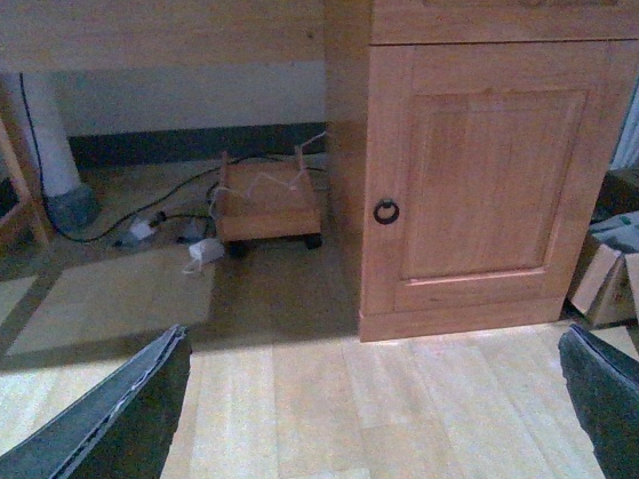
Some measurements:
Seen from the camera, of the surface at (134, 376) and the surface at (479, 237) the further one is the surface at (479, 237).
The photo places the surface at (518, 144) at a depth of 70 cm.
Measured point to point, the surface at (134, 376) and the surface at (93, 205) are 150 cm apart.
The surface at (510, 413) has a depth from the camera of 72 cm.
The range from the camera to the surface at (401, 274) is 80 cm.
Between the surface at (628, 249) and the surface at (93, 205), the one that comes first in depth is the surface at (628, 249).
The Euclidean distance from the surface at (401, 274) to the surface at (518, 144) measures 29 cm.
